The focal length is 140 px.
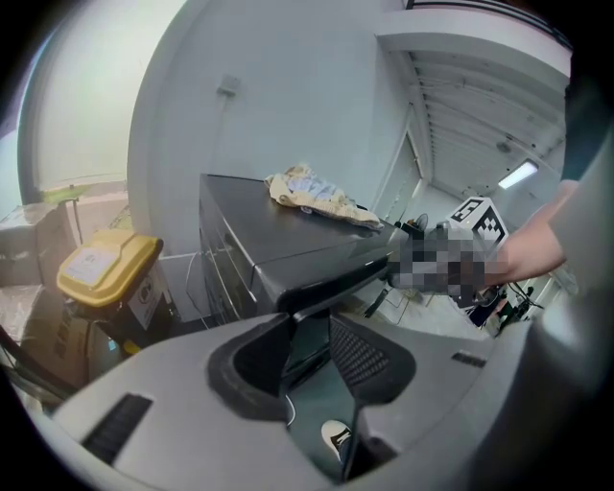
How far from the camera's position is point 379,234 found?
1.036 feet

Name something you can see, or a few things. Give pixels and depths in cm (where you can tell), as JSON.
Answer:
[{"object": "lip", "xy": [326, 278], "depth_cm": 11.7}, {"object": "yellow-lidded bin", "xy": [106, 268]}]

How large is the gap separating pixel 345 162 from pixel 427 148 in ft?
10.259

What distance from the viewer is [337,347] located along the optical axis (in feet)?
0.280

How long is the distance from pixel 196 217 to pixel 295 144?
67.6cm

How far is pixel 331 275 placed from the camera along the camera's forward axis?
11.9cm

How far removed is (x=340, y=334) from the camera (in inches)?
3.26

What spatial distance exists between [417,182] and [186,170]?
601.2 cm

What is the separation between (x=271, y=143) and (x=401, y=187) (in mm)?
3629

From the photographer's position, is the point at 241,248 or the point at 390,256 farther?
the point at 390,256

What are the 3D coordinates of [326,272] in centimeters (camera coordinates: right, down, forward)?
(1.6, 2.4, 12.0)

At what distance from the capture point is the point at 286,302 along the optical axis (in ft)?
0.326

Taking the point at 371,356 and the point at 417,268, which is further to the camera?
the point at 417,268

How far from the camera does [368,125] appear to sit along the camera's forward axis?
103.5 centimetres

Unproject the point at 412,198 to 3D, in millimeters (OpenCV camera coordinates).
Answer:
(3801, -1656, 4499)

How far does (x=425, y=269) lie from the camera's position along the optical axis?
0.530ft

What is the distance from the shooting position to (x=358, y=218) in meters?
0.301

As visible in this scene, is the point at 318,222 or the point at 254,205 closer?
the point at 254,205
